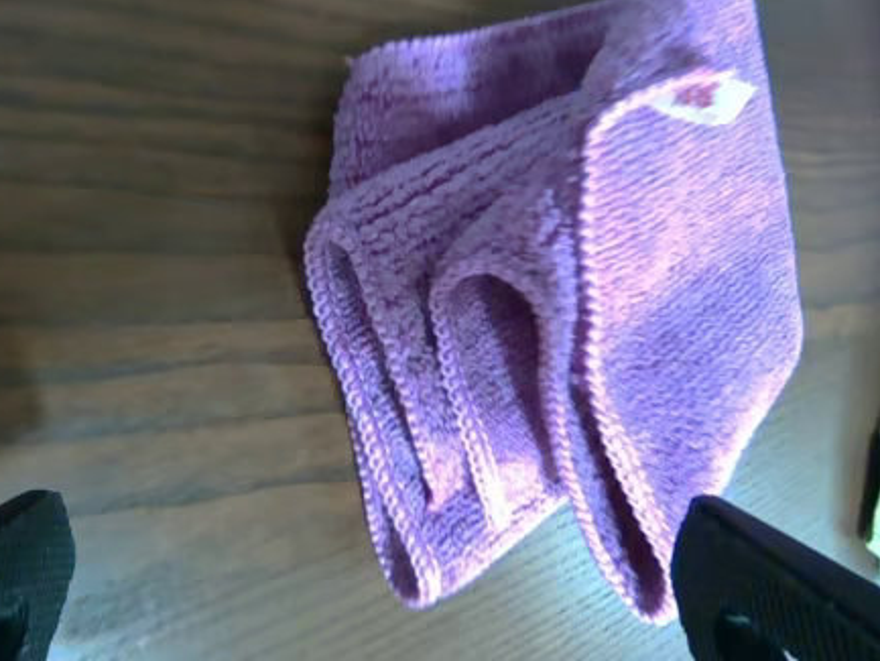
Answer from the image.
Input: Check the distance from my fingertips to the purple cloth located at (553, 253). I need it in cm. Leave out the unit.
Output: 6.0
